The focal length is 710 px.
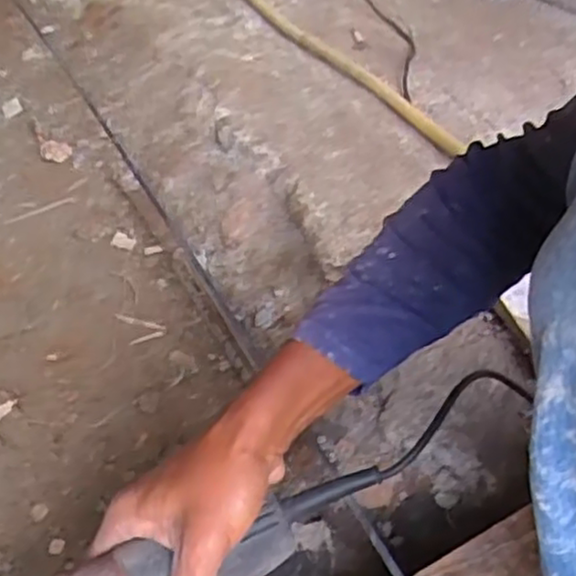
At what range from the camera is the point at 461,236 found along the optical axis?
1.430ft

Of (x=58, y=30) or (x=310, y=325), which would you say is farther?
(x=58, y=30)

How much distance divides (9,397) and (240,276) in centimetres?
30.3

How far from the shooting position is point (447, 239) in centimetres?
43.9

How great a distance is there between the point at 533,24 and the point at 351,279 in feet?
3.654

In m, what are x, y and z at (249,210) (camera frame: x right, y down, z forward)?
(-0.049, -0.095, 0.922)

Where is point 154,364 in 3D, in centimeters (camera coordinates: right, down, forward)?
(-14.9, 8.7, 79.2)

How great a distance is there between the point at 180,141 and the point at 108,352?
39.2 centimetres

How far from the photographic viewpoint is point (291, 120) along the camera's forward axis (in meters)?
1.039

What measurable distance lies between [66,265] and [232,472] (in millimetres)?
590

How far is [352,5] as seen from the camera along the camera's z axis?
1461 millimetres

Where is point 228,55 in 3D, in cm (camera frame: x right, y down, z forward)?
(-9.8, -37.4, 122.3)

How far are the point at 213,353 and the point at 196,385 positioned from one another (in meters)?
0.044

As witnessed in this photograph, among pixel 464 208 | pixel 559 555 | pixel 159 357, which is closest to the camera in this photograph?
pixel 559 555

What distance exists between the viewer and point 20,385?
2.498 ft

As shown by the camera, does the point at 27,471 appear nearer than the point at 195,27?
Yes

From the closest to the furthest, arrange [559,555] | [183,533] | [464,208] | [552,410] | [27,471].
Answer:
[552,410] → [559,555] → [183,533] → [464,208] → [27,471]

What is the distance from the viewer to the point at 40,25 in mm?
1386

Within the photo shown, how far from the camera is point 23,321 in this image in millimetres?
843

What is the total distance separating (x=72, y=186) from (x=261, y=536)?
75.3 centimetres

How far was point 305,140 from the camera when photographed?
3.253 ft

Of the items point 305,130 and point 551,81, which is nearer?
point 305,130

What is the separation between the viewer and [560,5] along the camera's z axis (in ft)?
4.588
